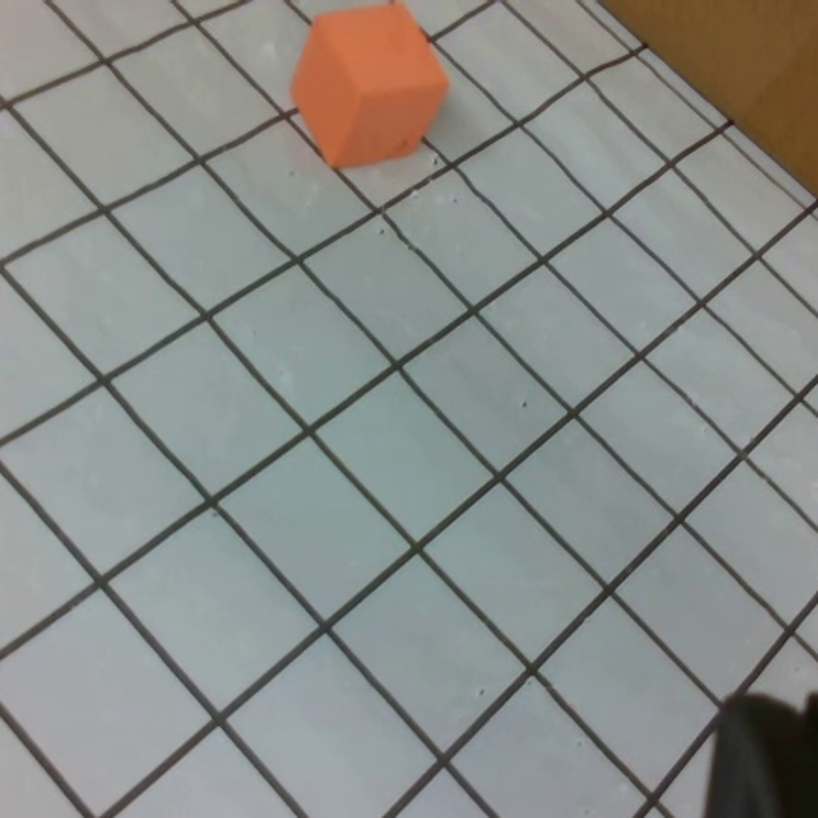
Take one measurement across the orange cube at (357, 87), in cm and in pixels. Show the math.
True size ≈ 4.9 cm
Endpoints: (302, 115), (431, 50)
Size in the image = √((431 - 302)² + (115 - 50)²) = 144 px
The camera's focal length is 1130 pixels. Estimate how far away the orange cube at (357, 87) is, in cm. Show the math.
Depth = focal length × true size / size in the image = 1130 × 4.9 / 144 = 38.5 cm
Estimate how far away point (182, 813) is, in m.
0.283
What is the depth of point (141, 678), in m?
0.295
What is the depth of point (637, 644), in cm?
34.5
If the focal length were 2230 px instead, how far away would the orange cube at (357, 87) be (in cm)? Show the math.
Depth = focal length × true size / size in the image = 2230 × 4.9 / 144 = 75.9 cm
